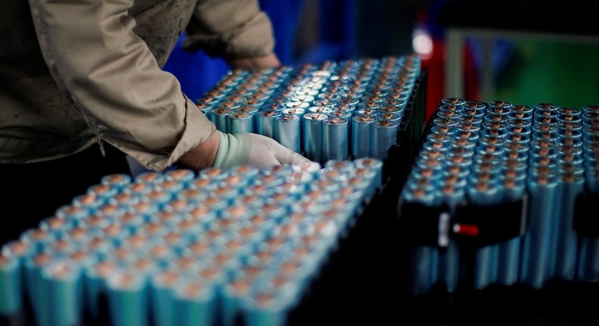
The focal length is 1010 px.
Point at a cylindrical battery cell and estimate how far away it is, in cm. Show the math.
Position in the image: (313, 136)
Edges: (313, 113), (314, 161)
Apparent span = √((314 - 313)² + (161 - 113)²) = 48 px
Actual span ≈ 6.6 cm
Depth = focal length · actual span / apparent span = 1010 · 6.6 / 48 = 138.9 cm
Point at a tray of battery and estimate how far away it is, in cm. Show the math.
Position in the image: (319, 105)
Edges: (199, 108), (412, 100)
Apparent span = √((412 - 199)² + (108 - 100)²) = 213 px
Actual span ≈ 30.8 cm
Depth = focal length · actual span / apparent span = 1010 · 30.8 / 213 = 146.0 cm
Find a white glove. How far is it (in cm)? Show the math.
Position in the image: (253, 152)
Edges: (218, 148), (310, 161)
Apparent span = √((310 - 218)² + (161 - 148)²) = 93 px
Actual span ≈ 12.7 cm
Depth = focal length · actual span / apparent span = 1010 · 12.7 / 93 = 137.9 cm
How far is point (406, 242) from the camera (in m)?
1.17
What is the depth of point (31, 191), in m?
1.49
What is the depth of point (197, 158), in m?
1.39
